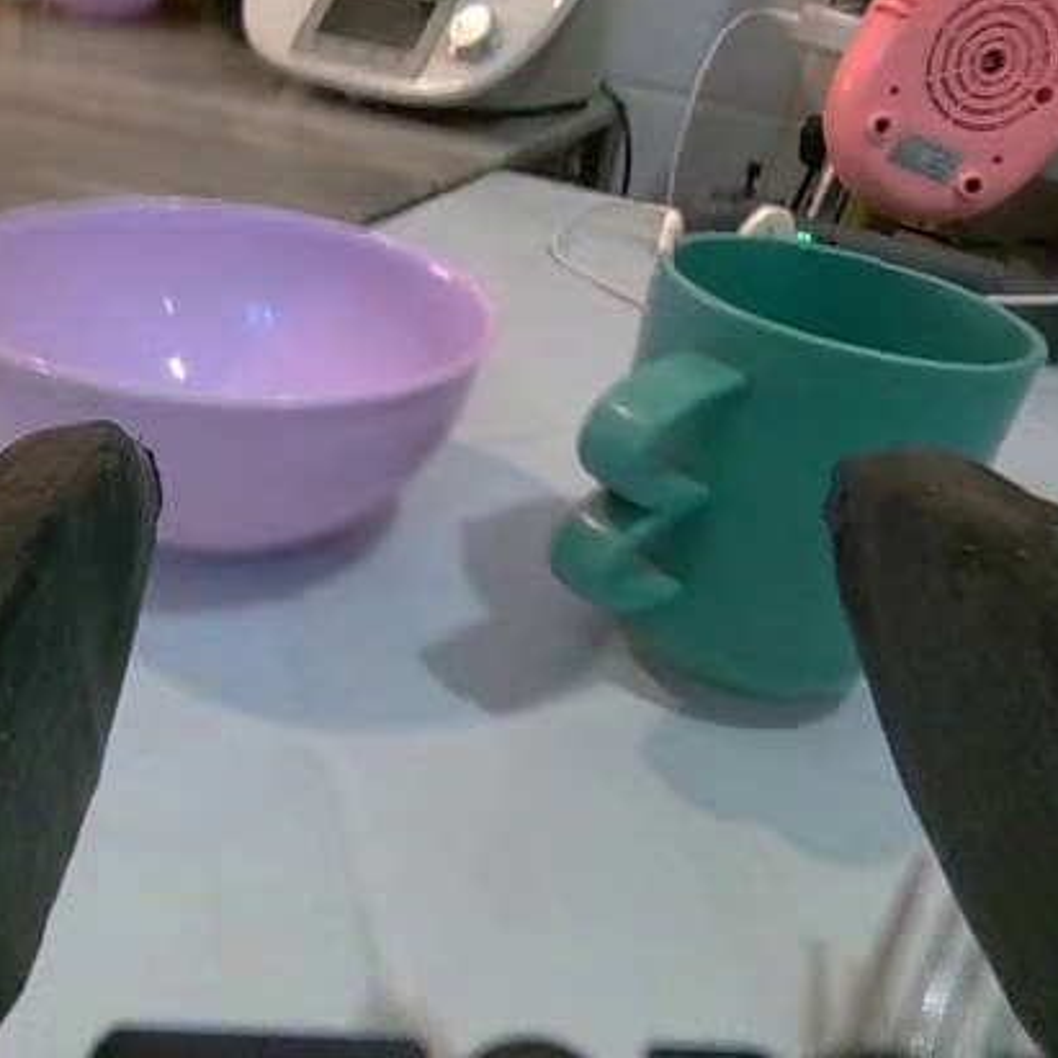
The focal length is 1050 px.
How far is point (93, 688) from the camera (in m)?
0.083
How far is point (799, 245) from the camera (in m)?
0.254
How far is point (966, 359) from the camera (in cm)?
23.4
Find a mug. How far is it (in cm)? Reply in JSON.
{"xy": [804, 454], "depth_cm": 19.8}
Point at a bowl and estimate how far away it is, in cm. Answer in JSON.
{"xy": [209, 361], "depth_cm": 32.2}
